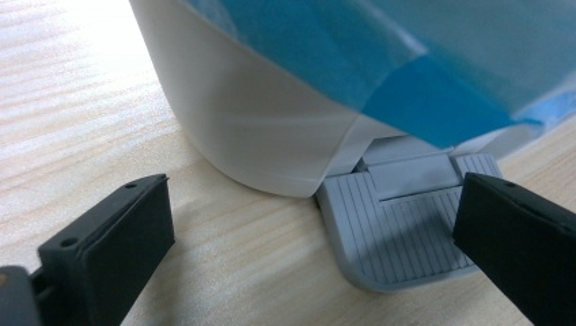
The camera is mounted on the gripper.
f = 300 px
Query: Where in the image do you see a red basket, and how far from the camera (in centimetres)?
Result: No red basket in view.
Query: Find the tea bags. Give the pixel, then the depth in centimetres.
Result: Not in the image.
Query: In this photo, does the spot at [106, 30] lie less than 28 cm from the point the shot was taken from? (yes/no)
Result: Yes.
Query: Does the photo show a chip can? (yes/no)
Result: No.
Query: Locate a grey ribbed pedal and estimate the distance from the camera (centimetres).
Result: [401, 231], 8.8 cm
